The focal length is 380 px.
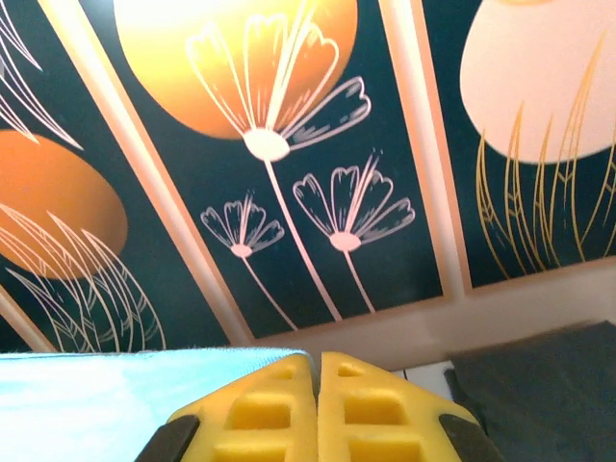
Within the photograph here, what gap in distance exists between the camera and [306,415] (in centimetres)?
6.4

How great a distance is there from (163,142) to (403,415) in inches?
19.04

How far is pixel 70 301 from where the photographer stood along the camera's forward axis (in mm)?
608

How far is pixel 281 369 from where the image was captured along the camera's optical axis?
0.266ft

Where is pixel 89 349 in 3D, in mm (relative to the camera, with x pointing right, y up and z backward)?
(-379, -200, -657)

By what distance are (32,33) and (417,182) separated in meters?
0.486

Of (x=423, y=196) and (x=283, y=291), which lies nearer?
(x=423, y=196)

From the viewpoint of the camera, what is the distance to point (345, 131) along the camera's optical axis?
464mm

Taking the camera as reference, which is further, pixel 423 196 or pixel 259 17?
pixel 423 196

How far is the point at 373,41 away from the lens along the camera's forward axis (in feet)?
1.369

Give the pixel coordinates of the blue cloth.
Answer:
(96, 395)

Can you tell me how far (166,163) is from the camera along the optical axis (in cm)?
49.4

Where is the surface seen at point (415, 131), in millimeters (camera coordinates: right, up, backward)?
(131, 126, -460)

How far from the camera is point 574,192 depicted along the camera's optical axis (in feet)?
1.600

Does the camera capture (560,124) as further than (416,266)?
No

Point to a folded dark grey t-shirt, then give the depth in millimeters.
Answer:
(539, 385), 484 millimeters

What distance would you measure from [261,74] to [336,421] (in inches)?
17.24

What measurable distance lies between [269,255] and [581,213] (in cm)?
42.8

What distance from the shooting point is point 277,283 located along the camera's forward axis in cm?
57.3
